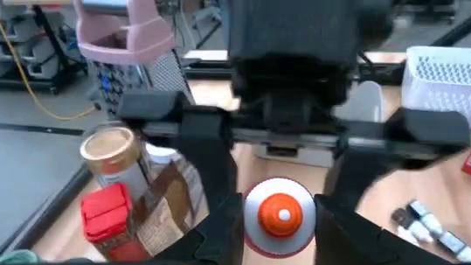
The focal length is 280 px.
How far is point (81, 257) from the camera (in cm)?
33.8
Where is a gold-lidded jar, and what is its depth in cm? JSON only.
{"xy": [110, 147], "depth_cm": 31.1}
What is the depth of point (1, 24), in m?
2.10
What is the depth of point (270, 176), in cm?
42.2
